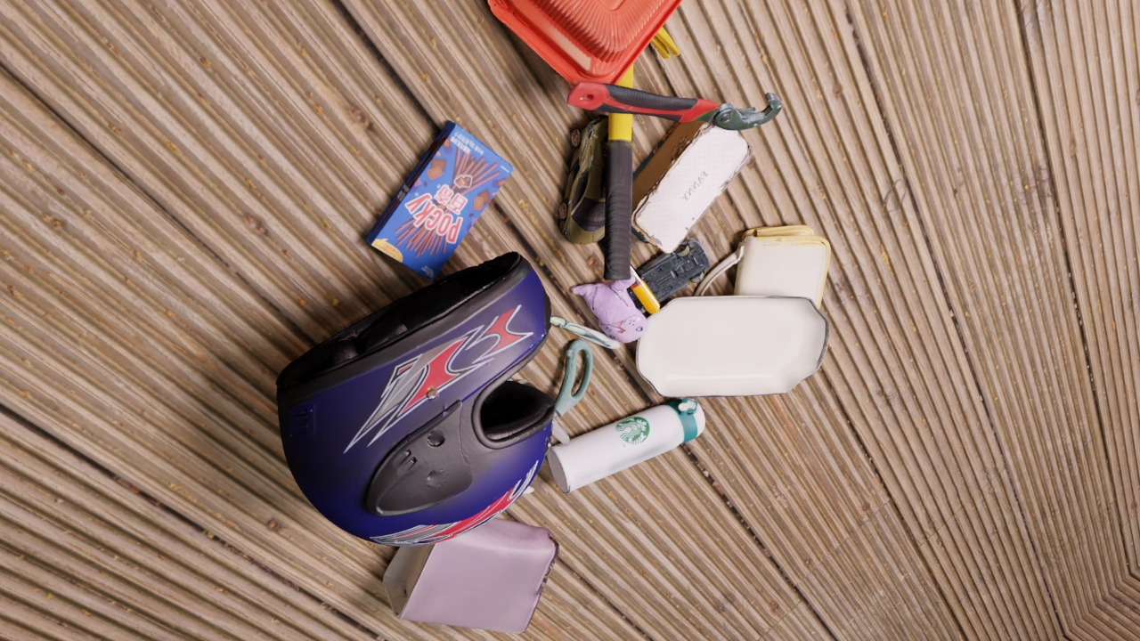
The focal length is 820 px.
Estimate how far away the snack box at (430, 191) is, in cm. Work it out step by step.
Edges: (481, 144), (398, 262)
Actual span: about 15.6 cm
Apparent span = sqrt((481 - 398)^2 + (262 - 144)^2) = 144 px
Depth = focal length * actual span / apparent span = 820 * 15.6 / 144 = 88.8 cm
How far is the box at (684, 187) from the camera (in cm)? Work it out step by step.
Edges: (736, 131), (644, 241)
Actual span: about 17.3 cm
Apparent span = sqrt((736 - 644)^2 + (241 - 131)^2) = 143 px
Depth = focal length * actual span / apparent span = 820 * 17.3 / 143 = 99.2 cm
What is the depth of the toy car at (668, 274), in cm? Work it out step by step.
Edges: (648, 286), (705, 251)
Actual span: about 8.6 cm
Apparent span = sqrt((705 - 648)^2 + (286 - 251)^2) = 67 px
Depth = focal length * actual span / apparent span = 820 * 8.6 / 67 = 105.3 cm
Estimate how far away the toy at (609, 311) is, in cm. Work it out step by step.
Edges: (571, 288), (642, 334)
Actual span: about 10.8 cm
Apparent span = sqrt((642 - 571)^2 + (334 - 288)^2) = 85 px
Depth = focal length * actual span / apparent span = 820 * 10.8 / 85 = 104.2 cm
